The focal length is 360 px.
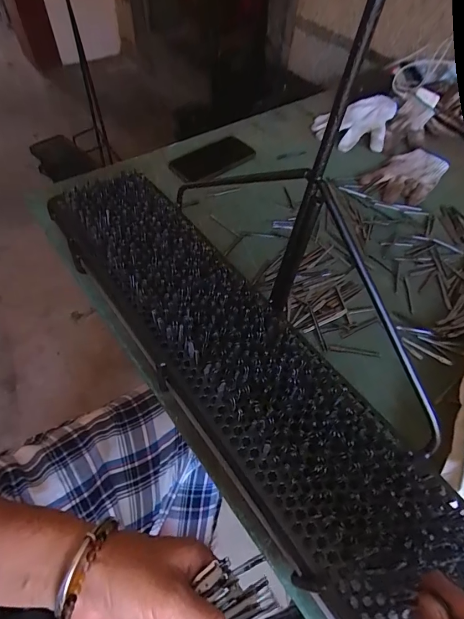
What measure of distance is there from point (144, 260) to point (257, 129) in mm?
481

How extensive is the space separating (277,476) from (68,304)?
44.80 inches

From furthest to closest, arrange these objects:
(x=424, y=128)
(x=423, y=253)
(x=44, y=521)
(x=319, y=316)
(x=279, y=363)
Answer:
(x=424, y=128) > (x=423, y=253) > (x=319, y=316) > (x=279, y=363) > (x=44, y=521)

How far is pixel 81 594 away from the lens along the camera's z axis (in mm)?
218

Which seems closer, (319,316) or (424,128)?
(319,316)

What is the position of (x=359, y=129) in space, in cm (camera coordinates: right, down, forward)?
(26.8, -37.9, 75.2)

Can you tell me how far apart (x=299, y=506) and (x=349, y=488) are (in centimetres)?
4.7

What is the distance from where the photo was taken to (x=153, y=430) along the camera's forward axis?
1.481 ft

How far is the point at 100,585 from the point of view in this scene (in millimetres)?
218

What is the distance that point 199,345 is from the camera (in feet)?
1.177

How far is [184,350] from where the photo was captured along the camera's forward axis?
36.3 centimetres

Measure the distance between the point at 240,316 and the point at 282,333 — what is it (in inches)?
1.85

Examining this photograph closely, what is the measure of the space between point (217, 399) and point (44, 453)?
0.221 meters

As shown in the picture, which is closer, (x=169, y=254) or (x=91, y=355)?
(x=169, y=254)

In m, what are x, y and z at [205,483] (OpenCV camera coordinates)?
(-0.038, 0.253, 0.521)

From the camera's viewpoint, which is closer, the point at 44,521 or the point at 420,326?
the point at 44,521

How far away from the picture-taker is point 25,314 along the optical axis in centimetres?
122.5

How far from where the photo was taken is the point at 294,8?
1171mm

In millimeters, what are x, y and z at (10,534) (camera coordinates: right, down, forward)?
(-146, 148, 235)

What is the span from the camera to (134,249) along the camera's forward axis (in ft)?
1.395

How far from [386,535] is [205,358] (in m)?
0.208

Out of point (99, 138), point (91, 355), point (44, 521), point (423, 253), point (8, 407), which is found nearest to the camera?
point (44, 521)

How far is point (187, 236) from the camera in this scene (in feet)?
1.477
